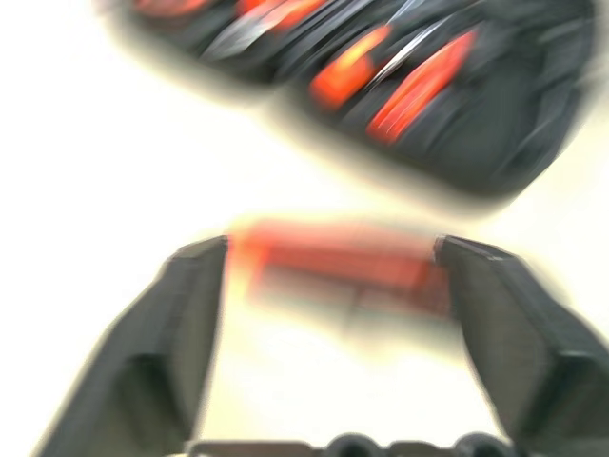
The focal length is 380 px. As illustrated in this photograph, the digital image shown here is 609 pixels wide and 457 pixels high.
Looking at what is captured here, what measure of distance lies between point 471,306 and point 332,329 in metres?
0.066

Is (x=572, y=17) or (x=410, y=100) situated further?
(x=572, y=17)

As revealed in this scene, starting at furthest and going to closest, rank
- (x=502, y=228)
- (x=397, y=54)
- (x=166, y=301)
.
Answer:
(x=397, y=54) → (x=502, y=228) → (x=166, y=301)

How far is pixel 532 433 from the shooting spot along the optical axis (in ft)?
0.222

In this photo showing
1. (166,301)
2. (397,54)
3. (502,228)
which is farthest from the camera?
(397,54)

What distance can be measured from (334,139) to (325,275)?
8.3 cm

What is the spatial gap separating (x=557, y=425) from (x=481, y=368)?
1.7 centimetres

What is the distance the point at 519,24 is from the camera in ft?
0.805

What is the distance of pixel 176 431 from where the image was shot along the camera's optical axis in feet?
0.233

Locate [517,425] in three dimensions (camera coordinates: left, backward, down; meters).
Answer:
(-0.039, -0.069, 0.036)

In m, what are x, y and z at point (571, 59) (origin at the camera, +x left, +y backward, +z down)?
(-0.163, -0.228, -0.104)

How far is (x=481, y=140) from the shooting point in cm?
19.0

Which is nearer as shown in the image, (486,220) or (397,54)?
(486,220)

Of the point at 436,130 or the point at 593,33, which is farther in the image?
the point at 593,33

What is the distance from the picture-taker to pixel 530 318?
2.60 inches

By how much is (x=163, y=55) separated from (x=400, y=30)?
14.7 cm

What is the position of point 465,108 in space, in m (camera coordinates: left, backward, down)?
(-0.085, -0.198, -0.065)

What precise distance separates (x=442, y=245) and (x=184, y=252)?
0.070 metres

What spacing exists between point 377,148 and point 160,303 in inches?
6.06

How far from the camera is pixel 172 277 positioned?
3.00 inches

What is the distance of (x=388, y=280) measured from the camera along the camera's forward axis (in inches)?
6.01

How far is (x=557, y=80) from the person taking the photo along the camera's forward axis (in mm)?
220

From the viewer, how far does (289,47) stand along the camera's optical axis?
0.701 feet
